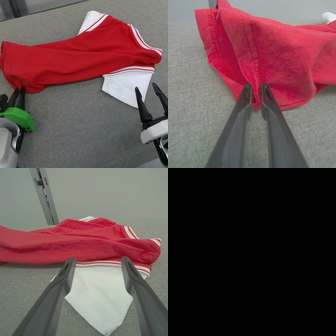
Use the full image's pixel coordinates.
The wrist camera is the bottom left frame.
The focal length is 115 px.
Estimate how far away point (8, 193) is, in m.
0.622
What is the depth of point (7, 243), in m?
0.224
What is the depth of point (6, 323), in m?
0.158
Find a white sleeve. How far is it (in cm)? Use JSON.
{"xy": [96, 294], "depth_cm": 18.2}
